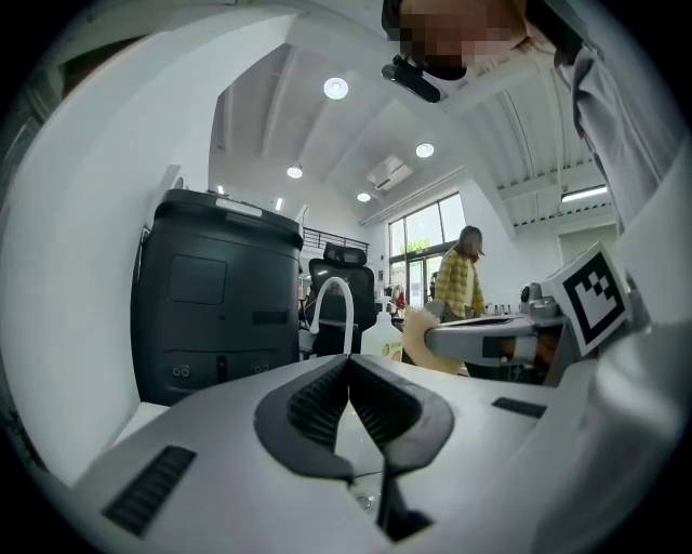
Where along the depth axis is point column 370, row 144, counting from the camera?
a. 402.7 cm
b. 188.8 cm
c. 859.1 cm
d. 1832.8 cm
a.
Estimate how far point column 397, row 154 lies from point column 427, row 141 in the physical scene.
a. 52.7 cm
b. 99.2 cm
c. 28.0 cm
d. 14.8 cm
b.
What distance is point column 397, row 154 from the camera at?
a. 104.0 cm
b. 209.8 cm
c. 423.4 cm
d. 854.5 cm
c.
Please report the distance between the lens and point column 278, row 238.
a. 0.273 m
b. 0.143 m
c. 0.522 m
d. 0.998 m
c.
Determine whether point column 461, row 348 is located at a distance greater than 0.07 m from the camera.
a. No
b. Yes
b.
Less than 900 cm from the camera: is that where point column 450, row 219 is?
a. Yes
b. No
a.
